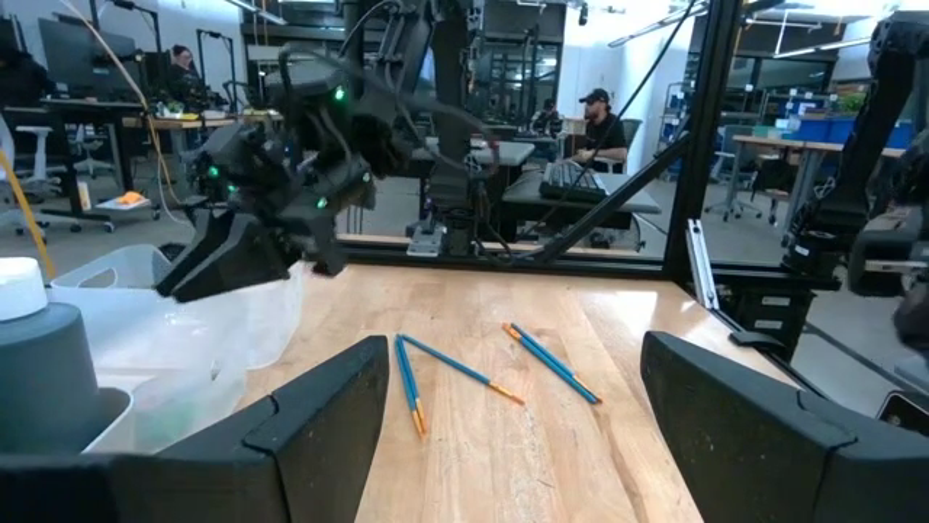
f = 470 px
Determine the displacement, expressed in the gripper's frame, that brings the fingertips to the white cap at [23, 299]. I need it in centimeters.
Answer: The gripper should go 21.5 centimeters left, 3.2 centimeters down and 9.8 centimeters forward.
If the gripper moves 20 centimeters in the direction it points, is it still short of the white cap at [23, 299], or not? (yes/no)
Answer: no
